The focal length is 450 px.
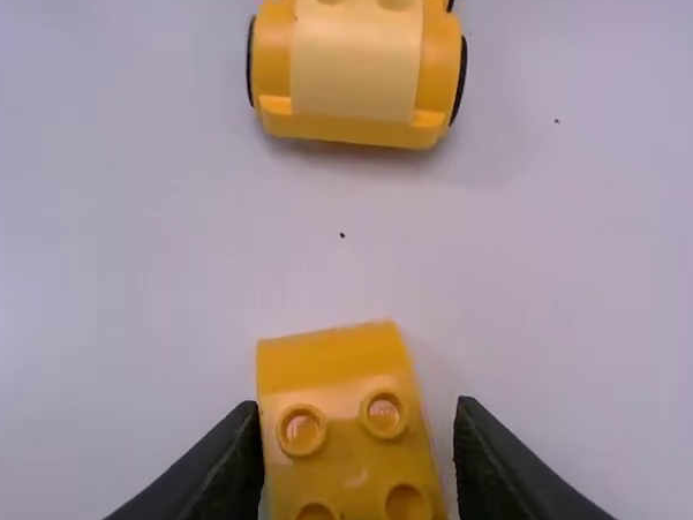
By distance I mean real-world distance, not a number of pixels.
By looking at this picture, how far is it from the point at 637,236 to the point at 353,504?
109 mm

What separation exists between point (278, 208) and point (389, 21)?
0.056 metres

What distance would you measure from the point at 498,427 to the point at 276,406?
4.1 cm

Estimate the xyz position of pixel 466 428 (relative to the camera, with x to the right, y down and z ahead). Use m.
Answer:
(0.023, 0.032, 0.084)

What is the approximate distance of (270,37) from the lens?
0.375ft

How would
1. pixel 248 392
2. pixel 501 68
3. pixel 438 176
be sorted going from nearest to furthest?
pixel 248 392 → pixel 438 176 → pixel 501 68

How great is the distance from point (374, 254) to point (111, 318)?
69 millimetres

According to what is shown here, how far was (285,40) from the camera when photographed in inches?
4.46

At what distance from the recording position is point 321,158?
0.137m

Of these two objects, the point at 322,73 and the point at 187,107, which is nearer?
the point at 322,73

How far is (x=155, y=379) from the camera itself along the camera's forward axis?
10.8 centimetres

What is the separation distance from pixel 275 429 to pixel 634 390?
8.9 centimetres

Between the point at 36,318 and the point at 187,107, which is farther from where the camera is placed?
the point at 187,107

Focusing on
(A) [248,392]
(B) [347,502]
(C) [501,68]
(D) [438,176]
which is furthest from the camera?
(C) [501,68]

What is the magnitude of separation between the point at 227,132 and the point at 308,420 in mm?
94

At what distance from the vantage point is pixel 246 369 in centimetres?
11.0

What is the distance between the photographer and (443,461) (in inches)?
4.03

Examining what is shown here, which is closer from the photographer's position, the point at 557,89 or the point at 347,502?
the point at 347,502

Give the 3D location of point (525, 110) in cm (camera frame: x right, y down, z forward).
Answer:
(6.0, -5.0, 14.8)

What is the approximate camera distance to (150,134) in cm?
13.9

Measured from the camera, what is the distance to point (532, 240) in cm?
12.7

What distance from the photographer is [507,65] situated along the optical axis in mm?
157

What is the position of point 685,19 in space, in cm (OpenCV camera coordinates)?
(13.2, -9.4, 17.1)
